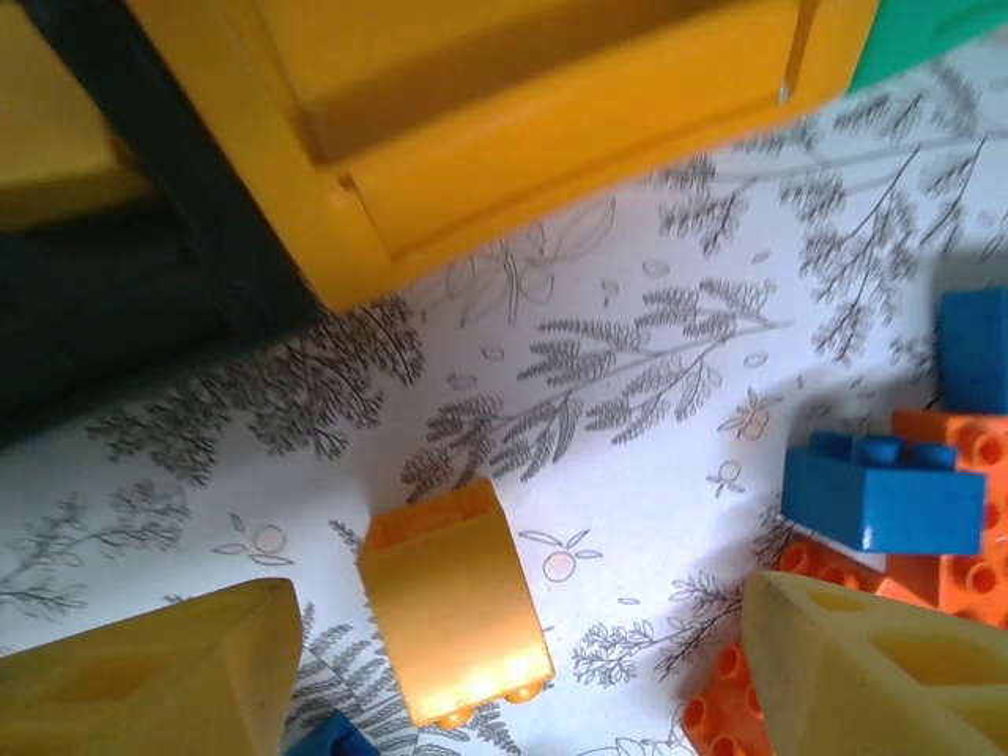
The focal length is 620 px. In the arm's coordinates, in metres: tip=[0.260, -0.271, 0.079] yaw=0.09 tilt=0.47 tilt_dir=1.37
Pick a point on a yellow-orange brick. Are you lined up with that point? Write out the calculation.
Yellow-orange brick: pixel (454, 607)
Where the gripper would land: (498, 548)
Gap right in the image ~ -0.009 m
Gap up in the image ~ -0.012 m
Image right, in the arm's axes = (cos(yaw), sin(yaw)) = (cos(0.09), sin(0.09)) = (0.996, 0.090)
Image up, in the arm's axes = (-sin(yaw), cos(yaw)) = (-0.090, 0.996)
Move = gap right * image right + gap up * image up = -0.009 * (0.996, 0.090) + (-0.012) * (-0.090, 0.996) = (-0.008, -0.013) m
Goal = tip + move = (0.260, -0.271) + (-0.008, -0.013) = (0.252, -0.284) m
Length of the move = sqrt((-0.008)**2 + (-0.013)**2) = 0.015 m
Lined up (within 0.02 m)? 0.015 < 0.02, so yes
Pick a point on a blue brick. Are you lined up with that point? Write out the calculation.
Blue brick: pixel (882, 492)
Where the gripper would land: (498, 548)
Gap right in the image ~ 0.087 m
Gap up in the image ~ 0.007 m
Image right, in the arm's axes = (cos(yaw), sin(yaw)) = (cos(0.09), sin(0.09)) = (0.996, 0.090)
Image up, in the arm's axes = (-sin(yaw), cos(yaw)) = (-0.090, 0.996)
Move = gap right * image right + gap up * image up = 0.087 * (0.996, 0.090) + 0.007 * (-0.090, 0.996) = (0.086, 0.015) m
Goal = tip + move = (0.260, -0.271) + (0.086, 0.015) = (0.346, -0.256) m
Length of the move = sqrt(0.086**2 + 0.015**2) = 0.087 m
Lined up (within 0.02 m)? 0.087 >= 0.02, so no
